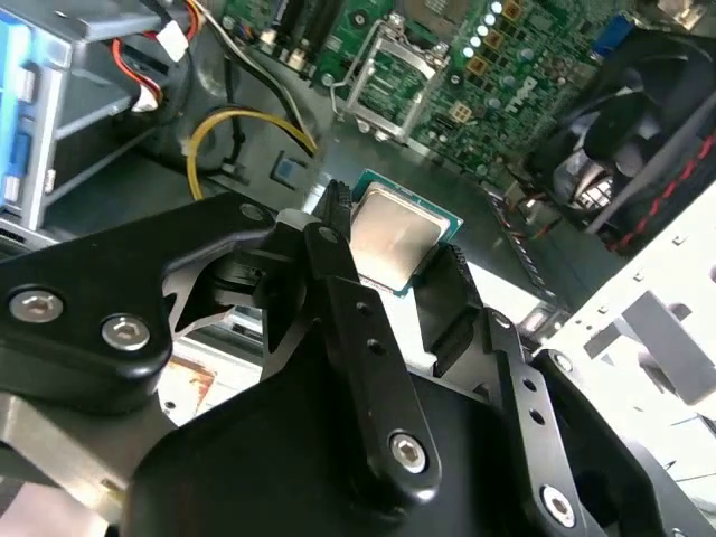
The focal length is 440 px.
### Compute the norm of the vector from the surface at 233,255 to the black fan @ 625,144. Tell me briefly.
~0.201 metres

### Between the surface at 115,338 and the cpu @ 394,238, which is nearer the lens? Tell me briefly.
The surface at 115,338, I think.

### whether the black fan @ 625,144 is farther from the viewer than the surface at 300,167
No.

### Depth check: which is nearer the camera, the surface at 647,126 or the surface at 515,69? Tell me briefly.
Going with the surface at 647,126.

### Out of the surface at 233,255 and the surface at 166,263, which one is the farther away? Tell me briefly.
The surface at 233,255, by depth.

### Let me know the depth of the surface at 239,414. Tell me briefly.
About 0.065 metres from the camera.

